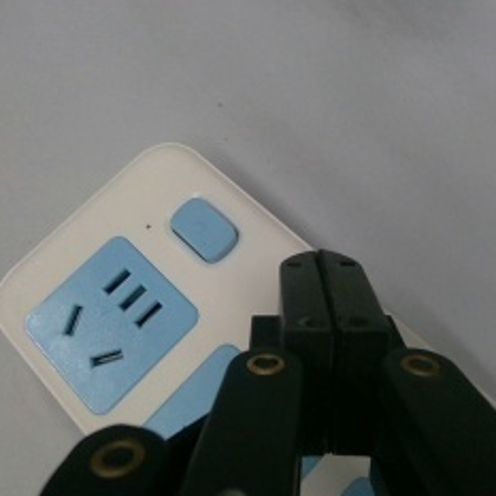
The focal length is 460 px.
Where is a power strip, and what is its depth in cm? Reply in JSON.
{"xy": [133, 294], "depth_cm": 11.5}
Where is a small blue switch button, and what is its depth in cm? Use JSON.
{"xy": [203, 228], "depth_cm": 11.8}
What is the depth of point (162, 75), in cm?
17.5
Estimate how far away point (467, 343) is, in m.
0.132
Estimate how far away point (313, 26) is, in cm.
17.5
